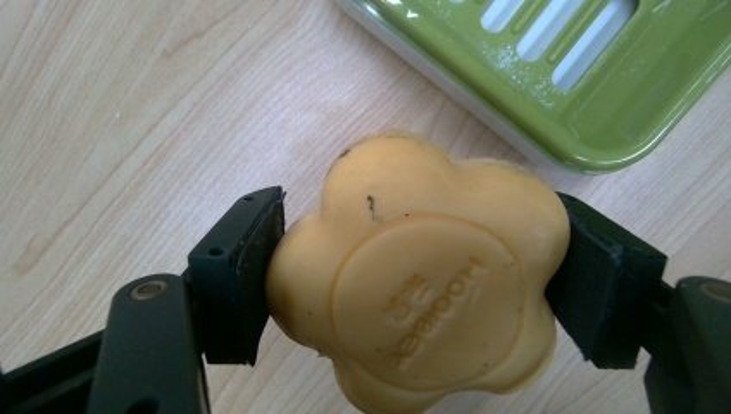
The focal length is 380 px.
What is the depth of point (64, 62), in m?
0.150
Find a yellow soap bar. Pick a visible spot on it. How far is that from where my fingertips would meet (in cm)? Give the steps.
Where the fingertips would meet: at (399, 213), depth: about 11.2 cm
Yellow soap bar: at (412, 271), depth: about 6.0 cm
Forward = object depth - fingertip depth = 6.0 - 11.2 = -5.2 cm
Right of the fingertips: about -0.2 cm
Down from the fingertips: about 0.8 cm
Straight-line distance = sqrt(forward^2 + right^2 + down^2) = sqrt((-5.2)^2 + (-0.2)^2 + 0.8^2) = 5.3 cm
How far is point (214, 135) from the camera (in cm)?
15.3
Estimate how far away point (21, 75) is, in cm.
15.2
